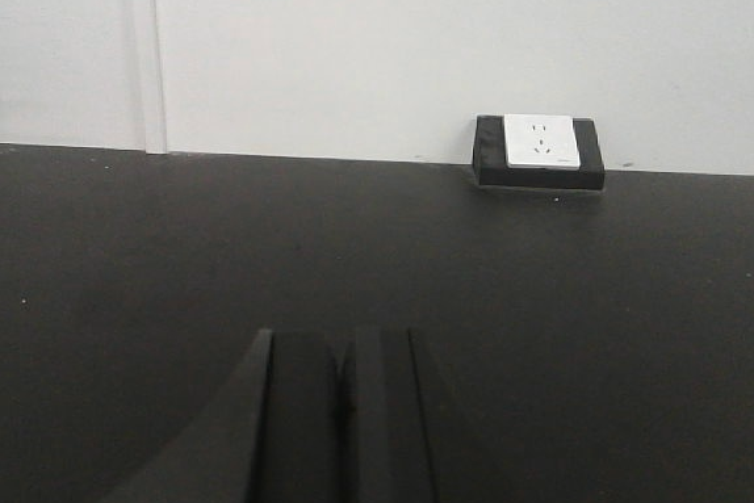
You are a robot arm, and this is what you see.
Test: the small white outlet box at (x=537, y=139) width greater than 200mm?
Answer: Nope
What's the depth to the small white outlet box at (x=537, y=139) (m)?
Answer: I'd say 0.793m.
